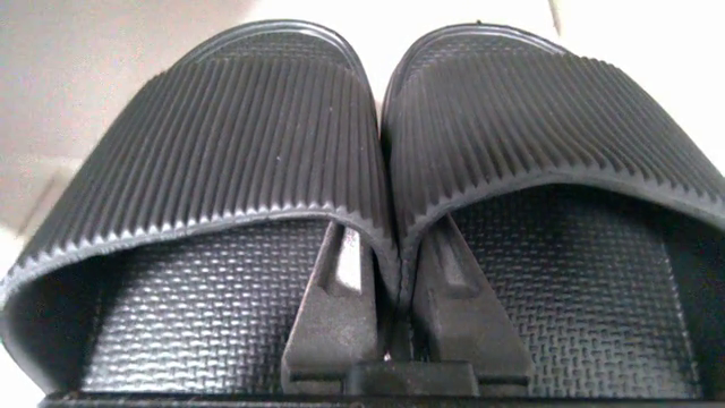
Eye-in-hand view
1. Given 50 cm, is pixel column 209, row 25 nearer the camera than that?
Yep
